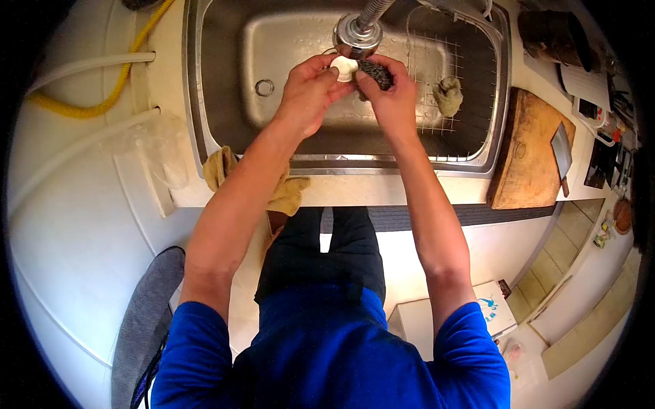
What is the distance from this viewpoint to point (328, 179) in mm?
401

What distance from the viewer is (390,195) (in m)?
0.425

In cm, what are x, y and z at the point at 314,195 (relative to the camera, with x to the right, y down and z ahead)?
(-2.9, -1.0, 41.8)

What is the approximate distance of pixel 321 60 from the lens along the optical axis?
258 millimetres

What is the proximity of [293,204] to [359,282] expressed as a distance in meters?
0.246

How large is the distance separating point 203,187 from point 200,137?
0.378ft

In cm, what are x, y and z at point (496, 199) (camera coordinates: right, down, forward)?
(42.0, -0.2, 39.8)

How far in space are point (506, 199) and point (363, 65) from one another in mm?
481

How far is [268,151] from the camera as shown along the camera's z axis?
25.0 centimetres

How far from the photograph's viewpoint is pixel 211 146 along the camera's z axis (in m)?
0.361

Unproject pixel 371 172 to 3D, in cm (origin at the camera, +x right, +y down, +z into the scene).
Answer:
(8.1, -5.3, 39.3)

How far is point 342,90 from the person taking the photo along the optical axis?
0.973ft

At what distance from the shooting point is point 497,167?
0.375m

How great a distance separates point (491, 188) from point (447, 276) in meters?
0.289

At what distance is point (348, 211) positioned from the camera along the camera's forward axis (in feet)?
2.145

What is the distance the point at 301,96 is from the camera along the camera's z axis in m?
0.239
